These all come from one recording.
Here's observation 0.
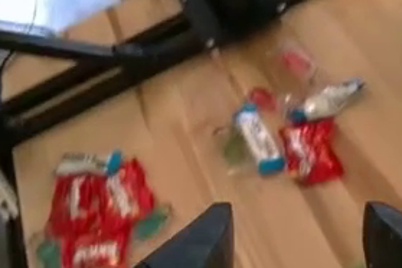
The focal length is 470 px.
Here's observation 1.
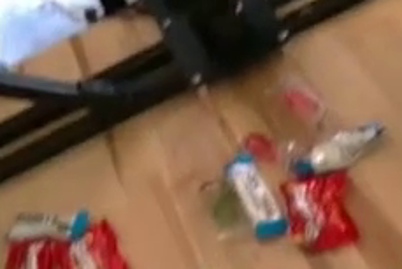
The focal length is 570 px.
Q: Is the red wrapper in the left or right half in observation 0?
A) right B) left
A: A
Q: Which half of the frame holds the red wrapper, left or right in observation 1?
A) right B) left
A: A
